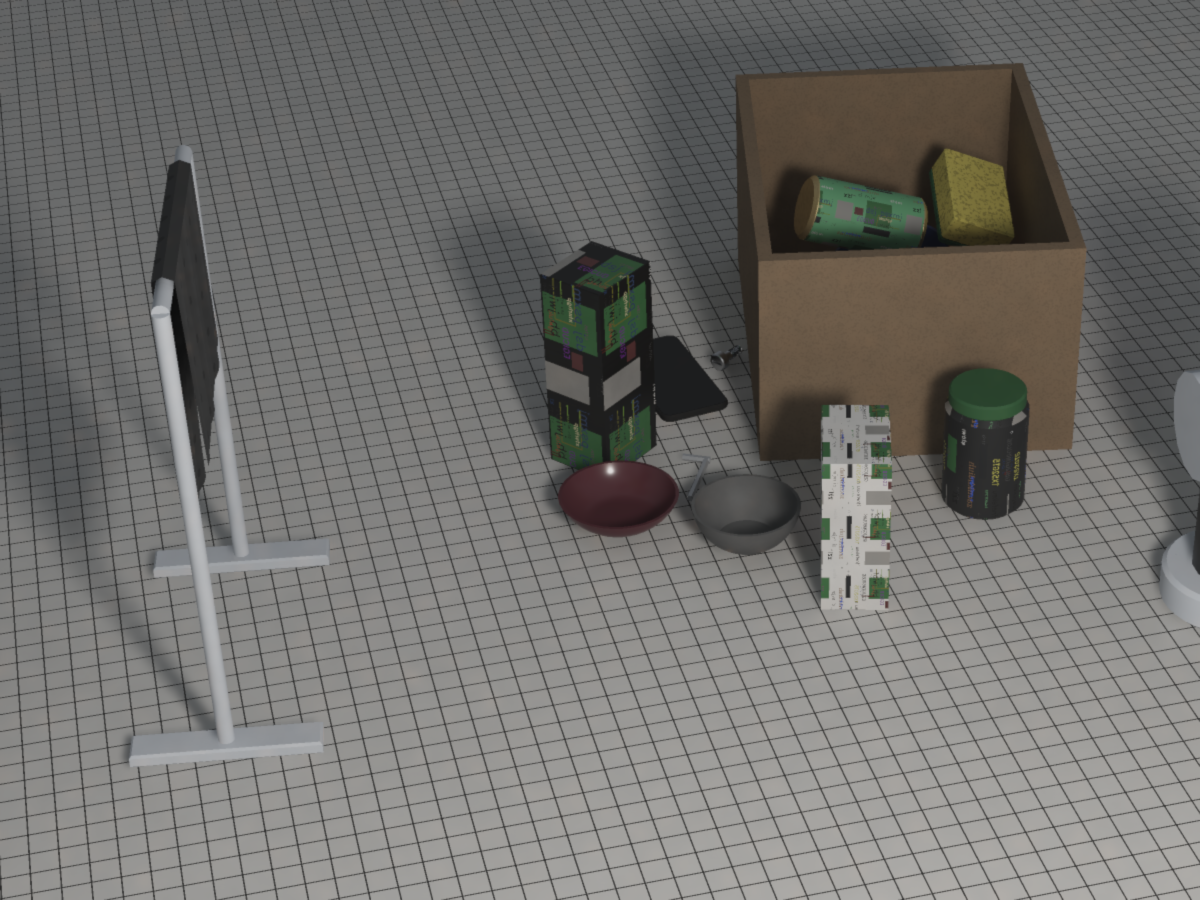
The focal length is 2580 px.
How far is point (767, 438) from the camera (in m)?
2.468
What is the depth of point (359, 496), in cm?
246.0
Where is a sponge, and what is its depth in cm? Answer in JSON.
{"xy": [970, 201], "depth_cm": 260.6}
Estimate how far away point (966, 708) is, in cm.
215.9
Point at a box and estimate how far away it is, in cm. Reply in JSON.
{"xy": [599, 356], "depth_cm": 238.7}
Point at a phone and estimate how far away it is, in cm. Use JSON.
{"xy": [682, 383], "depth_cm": 259.1}
